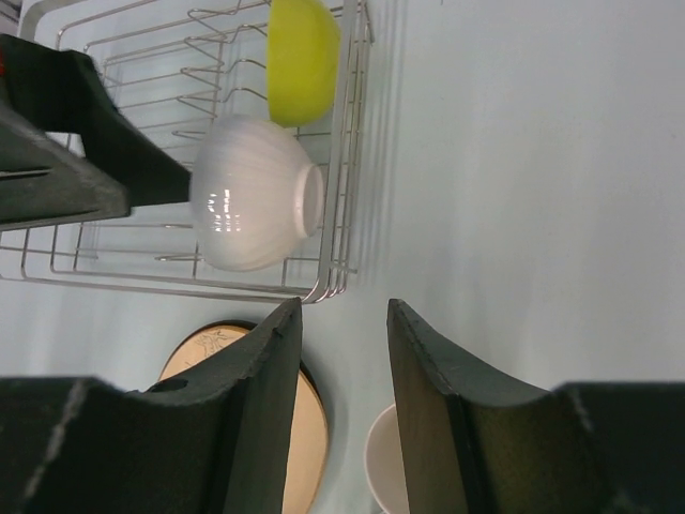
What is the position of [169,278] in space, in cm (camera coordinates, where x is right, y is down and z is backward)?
(-20.2, 2.1, -47.3)

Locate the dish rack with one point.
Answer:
[332, 257]

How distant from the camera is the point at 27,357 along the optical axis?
1.836 ft

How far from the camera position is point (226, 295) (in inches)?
17.39

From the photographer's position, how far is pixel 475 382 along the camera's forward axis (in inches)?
3.01

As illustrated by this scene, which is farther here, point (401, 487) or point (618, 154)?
point (618, 154)

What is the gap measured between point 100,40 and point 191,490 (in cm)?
70.2

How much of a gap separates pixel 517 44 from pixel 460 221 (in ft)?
0.53

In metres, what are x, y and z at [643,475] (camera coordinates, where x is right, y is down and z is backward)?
(0.022, 0.016, -0.030)

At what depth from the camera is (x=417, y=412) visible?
0.09 meters

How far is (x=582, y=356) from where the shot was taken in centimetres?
31.1

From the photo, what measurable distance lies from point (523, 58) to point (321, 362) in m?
0.32

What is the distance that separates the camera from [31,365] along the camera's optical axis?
554 millimetres

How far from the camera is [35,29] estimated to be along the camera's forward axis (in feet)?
2.14

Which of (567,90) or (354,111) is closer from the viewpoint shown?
(567,90)

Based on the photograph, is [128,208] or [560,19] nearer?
[128,208]

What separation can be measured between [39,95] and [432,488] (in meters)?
0.29

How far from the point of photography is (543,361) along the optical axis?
0.32 meters
